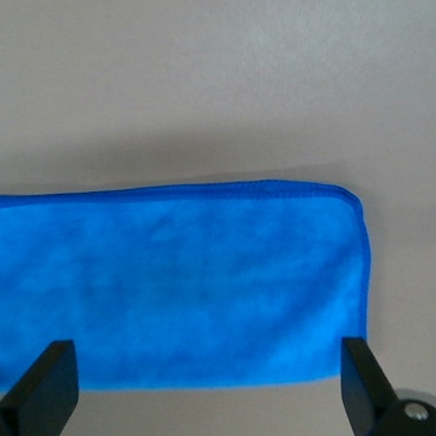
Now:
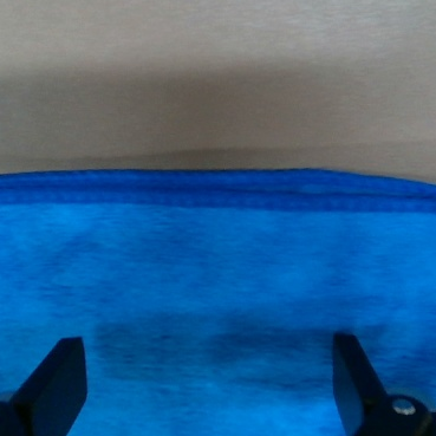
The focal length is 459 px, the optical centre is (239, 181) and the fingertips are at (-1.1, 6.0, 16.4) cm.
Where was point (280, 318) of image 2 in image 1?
[258, 251]
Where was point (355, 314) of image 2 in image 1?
[293, 247]
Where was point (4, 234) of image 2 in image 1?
[129, 217]
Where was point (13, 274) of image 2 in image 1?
[133, 236]
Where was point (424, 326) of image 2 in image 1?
[326, 251]
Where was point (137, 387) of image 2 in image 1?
[192, 290]
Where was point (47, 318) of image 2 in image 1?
[148, 258]
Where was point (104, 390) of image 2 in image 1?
[176, 293]
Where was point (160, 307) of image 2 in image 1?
[202, 249]
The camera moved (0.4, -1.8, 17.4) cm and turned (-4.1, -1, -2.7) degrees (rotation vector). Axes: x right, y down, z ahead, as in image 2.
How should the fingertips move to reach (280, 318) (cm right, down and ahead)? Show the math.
Same point in image 1: (258, 251)
Lens distortion: small
Corrected for the turn = (258, 251) rotated by (4.1, 1, 2.7) degrees = (263, 219)
Shift in y = 219 − 318 = -99 px
Pixels from centre = 219 − 181 = 38 px
Depth = (focal length × move down − pixels from centre × move ahead) / shift = (459 × (-1.8) − 38 × 17.4) / (-99) = (-826.2 − 661.2) / (-99) = -1487.4 / (-99) = 15.0 cm
Right of the camera = (x − centre x) × depth / focal length = (280 − 239) × 15.0 / 459 = 1.3 cm
Down from the camera = (y − centre y) × depth / focal length = (318 − 181) × 15.0 / 459 = 4.5 cm
Offset = (right, down, depth) − fingertips = (1.3, 4.5, 15.0) − (-1.1, 6.0, 16.4) = (2.4, -1.5, -1.4) cm
If I closed now, would that point be between the fingertips? maybe
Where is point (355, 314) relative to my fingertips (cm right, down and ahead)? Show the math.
Same point in image 1: (293, 247)
Lens distortion: small
Corrected for the turn = (293, 247) rotated by (4.1, 1, 2.7) degrees = (298, 217)
Shift in y = 217 − 314 = -97 px
Pixels from centre = 217 − 181 = 36 px
Depth = (focal length × move down − pixels from centre × move ahead) / shift = (459 × (-1.8) − 36 × 17.4) / (-97) = (-826.2 − 626.4) / (-97) = -1452.6 / (-97) = 15.0 cm
Right of the camera = (x − centre x) × depth / focal length = (355 − 239) × 15.0 / 459 = 3.8 cm
Down from the camera = (y − centre y) × depth / focal length = (314 − 181) × 15.0 / 459 = 4.3 cm
Offset = (right, down, depth) − fingertips = (3.8, 4.3, 15.0) − (-1.1, 6.0, 16.4) = (4.9, -1.7, -1.4) cm
If I closed now, would that point be between the fingertips? maybe
